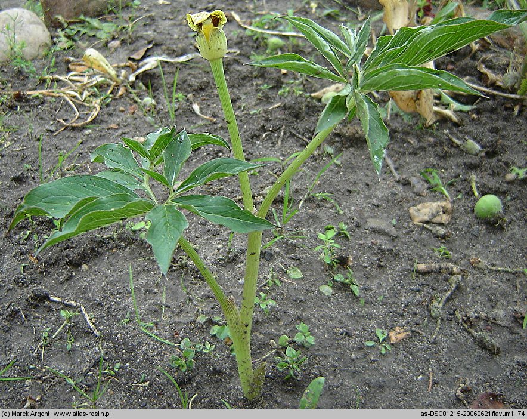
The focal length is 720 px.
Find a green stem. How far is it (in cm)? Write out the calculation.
Location: (258, 234)
Endpoints: (245, 336), (333, 125)
Apparent span = sqrt((333 - 245)^2 + (336 - 125)^2) = 229 px
True span: about 15.0 cm
Depth = focal length * true span / apparent span = 720 * 15.0 / 229 = 47.2 cm
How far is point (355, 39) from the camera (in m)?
0.450
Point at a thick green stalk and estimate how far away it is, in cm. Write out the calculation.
Location: (231, 323)
Endpoints: (182, 237), (257, 394)
Apparent span = sqrt((257 - 182)^2 + (394 - 237)^2) = 174 px
True span: about 11.9 cm
Depth = focal length * true span / apparent span = 720 * 11.9 / 174 = 49.2 cm
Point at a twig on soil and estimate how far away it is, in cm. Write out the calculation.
Location: (76, 96)
Endpoints: (24, 94), (111, 92)
Apparent span = sqrt((111 - 24)^2 + (94 - 92)^2) = 87 px
True span: about 9.8 cm
Depth = focal length * true span / apparent span = 720 * 9.8 / 87 = 81.1 cm
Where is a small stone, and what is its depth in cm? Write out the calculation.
Location: (431, 212)
Endpoints: (410, 213), (451, 211)
Apparent span = sqrt((451 - 410)^2 + (213 - 211)^2) = 41 px
True span: about 3.8 cm
Depth = focal length * true span / apparent span = 720 * 3.8 / 41 = 66.7 cm
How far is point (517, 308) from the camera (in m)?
0.590
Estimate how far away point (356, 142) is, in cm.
73.5
